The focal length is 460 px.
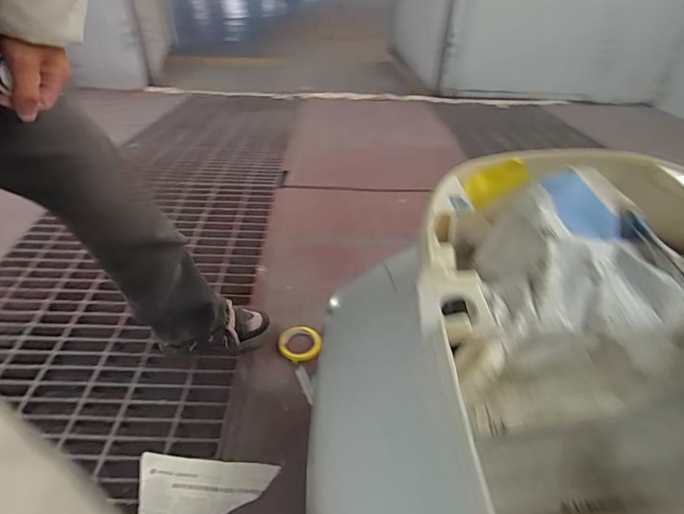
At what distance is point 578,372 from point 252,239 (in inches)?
47.08

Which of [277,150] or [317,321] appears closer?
[317,321]

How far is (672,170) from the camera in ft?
1.089

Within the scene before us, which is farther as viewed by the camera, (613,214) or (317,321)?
(317,321)

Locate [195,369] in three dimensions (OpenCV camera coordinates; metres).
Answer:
(-0.331, 0.254, 1.030)

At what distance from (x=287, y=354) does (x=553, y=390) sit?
31.95 inches

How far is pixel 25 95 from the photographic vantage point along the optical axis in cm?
44.3

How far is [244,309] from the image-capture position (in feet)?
3.507

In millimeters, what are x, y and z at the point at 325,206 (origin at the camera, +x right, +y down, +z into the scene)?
(-57, -169, 1534)

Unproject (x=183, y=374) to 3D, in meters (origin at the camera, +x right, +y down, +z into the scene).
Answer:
(-0.355, 0.263, 1.020)

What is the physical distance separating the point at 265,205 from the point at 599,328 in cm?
133.9

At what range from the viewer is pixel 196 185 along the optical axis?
160.1cm

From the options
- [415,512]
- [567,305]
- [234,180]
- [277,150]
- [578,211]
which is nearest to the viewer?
[415,512]

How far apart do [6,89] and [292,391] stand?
0.737 meters

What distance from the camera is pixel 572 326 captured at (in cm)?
25.4

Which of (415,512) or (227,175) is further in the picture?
(227,175)

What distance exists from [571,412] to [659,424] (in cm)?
10.5

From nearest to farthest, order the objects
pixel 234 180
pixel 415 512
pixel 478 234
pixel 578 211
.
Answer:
pixel 415 512
pixel 578 211
pixel 478 234
pixel 234 180

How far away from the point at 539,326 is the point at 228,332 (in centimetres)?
85.1

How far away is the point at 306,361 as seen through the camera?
3.383ft

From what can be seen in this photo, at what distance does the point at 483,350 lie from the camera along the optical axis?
0.248m

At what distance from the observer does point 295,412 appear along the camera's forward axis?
94.7 centimetres

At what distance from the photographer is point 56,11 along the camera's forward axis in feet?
1.355
